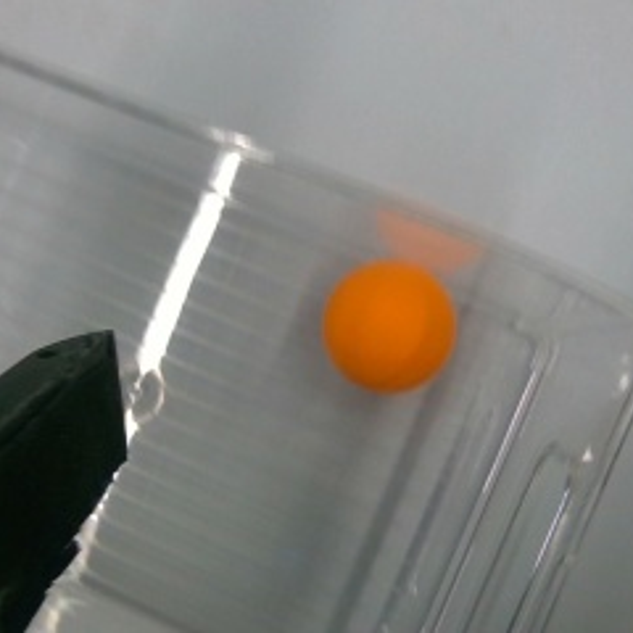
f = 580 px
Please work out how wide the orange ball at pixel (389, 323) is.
0.038 meters
